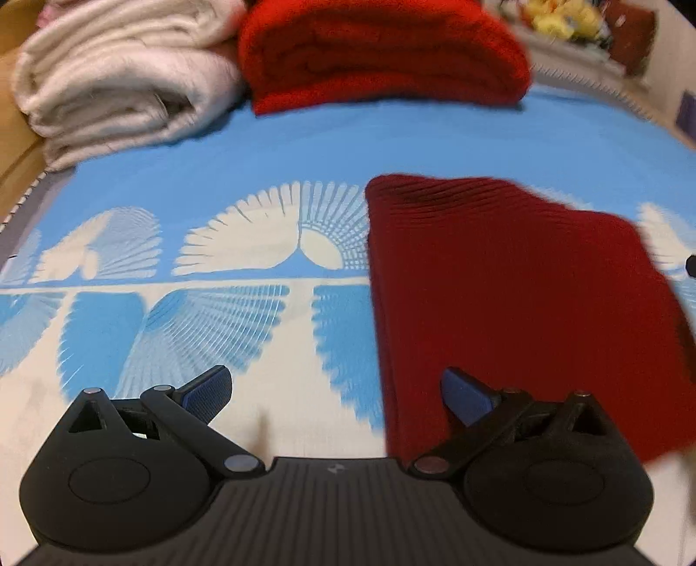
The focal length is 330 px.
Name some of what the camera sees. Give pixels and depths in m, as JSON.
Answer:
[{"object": "dark red knitted garment", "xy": [513, 295], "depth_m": 0.188}, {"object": "thick bright red folded blanket", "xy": [383, 52], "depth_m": 0.454}]

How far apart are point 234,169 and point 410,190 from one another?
30.0 cm

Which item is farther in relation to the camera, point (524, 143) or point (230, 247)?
point (524, 143)

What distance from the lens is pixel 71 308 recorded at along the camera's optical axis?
29.6cm

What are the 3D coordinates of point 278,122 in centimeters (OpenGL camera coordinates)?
(-10.9, 30.1, -51.9)

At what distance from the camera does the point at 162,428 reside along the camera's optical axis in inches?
2.88

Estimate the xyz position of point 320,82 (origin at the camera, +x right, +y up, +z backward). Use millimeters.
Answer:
(-34, 385, -510)

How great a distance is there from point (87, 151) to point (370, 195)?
704 mm

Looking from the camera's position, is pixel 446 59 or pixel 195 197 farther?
pixel 446 59

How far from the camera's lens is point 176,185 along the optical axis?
42.5cm

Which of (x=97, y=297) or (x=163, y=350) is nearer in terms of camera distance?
(x=163, y=350)

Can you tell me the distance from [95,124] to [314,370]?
27.86 inches

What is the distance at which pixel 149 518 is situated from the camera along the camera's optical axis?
0.04 meters

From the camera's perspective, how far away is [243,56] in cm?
44.4

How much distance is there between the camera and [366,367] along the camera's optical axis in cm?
24.0

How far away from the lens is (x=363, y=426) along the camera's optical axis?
0.21 meters

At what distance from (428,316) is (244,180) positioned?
0.33m

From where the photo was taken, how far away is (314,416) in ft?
0.72
